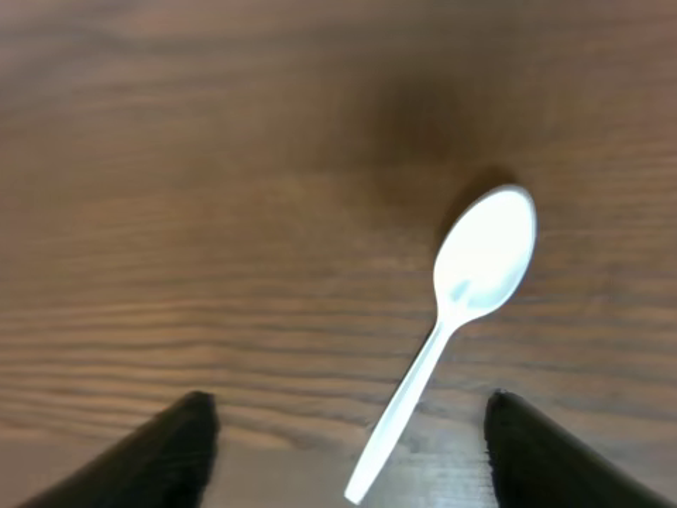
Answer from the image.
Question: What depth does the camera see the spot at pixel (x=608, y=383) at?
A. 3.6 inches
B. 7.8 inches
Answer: B. 7.8 inches

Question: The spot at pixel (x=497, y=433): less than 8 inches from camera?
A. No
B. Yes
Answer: B. Yes

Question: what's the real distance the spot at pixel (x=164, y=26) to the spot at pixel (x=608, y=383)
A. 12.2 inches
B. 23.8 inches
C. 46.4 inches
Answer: A. 12.2 inches

